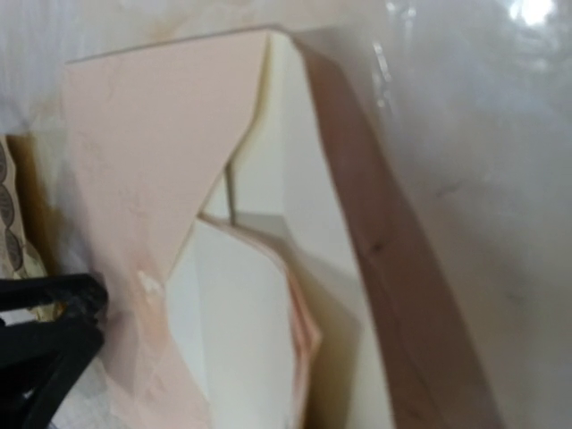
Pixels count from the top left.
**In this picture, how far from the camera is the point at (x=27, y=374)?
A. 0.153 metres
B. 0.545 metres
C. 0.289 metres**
A. 0.153 metres

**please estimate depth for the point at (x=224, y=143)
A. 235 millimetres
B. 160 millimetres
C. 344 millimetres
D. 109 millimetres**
D. 109 millimetres

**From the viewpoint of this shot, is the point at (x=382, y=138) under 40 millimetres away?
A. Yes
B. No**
B. No

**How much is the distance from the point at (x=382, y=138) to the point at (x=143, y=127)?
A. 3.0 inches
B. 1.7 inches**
A. 3.0 inches

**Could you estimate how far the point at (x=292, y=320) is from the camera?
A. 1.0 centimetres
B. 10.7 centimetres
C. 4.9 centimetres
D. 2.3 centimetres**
B. 10.7 centimetres

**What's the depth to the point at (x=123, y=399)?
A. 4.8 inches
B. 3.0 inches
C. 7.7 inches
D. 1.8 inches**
C. 7.7 inches

